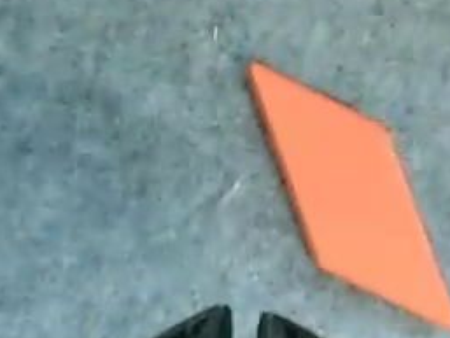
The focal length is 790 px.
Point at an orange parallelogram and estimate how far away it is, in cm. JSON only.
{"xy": [352, 193], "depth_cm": 17.8}
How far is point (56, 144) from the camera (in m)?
0.177
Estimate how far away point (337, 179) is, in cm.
17.8
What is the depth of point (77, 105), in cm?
17.9
